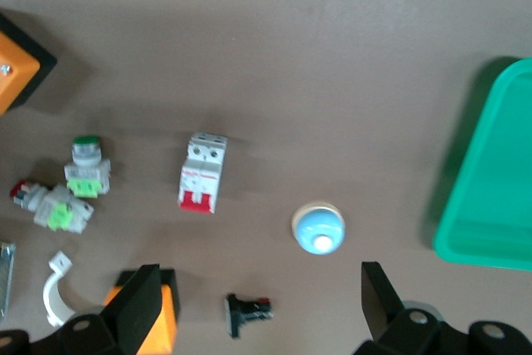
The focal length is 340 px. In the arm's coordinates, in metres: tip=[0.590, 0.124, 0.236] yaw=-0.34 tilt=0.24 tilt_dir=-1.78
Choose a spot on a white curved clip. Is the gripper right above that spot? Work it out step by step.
White curved clip: at (59, 313)
Where the gripper would land: (264, 123)
Error right in the image ~ -0.284 m
Error up in the image ~ -0.251 m
Image right, in the arm's axes = (cos(yaw), sin(yaw)) = (cos(-0.34), sin(-0.34)) = (0.943, -0.333)
Image up, in the arm's axes = (-sin(yaw), cos(yaw)) = (0.333, 0.943)
Move = error right * image right + error up * image up = -0.284 * (0.943, -0.333) + (-0.251) * (0.333, 0.943) = (-0.351, -0.142) m
Target = tip + move = (0.590, 0.124) + (-0.351, -0.142) = (0.239, -0.018) m
Length of the move = sqrt((-0.351)**2 + (-0.142)**2) = 0.379 m
Lined up (within 0.02 m)? 0.379 >= 0.02, so no
